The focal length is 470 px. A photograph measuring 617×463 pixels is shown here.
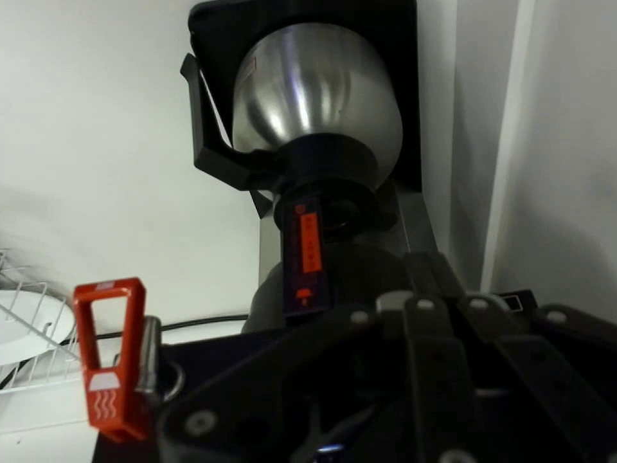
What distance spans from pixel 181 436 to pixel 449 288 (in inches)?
3.37

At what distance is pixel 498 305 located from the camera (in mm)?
125

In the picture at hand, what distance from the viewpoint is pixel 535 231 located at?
394 mm

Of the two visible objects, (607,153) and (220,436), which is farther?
(607,153)

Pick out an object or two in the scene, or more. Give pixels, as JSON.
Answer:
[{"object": "red tap handle", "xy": [112, 360]}]

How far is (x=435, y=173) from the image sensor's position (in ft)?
2.052

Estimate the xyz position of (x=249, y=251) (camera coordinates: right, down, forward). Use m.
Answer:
(-0.091, 0.032, 0.744)

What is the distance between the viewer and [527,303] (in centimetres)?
22.3

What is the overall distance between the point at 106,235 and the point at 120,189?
4.03 inches

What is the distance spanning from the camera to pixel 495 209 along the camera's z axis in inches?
18.46

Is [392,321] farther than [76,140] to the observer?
No

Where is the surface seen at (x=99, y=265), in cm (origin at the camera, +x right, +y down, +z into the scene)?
(-32.4, 5.4, 75.6)

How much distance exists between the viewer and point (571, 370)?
0.091 metres

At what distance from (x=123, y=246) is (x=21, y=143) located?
0.670 ft

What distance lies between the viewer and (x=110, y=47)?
1.599 feet

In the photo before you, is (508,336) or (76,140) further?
(76,140)

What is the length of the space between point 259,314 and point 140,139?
36.3cm

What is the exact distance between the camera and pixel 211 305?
0.858 m
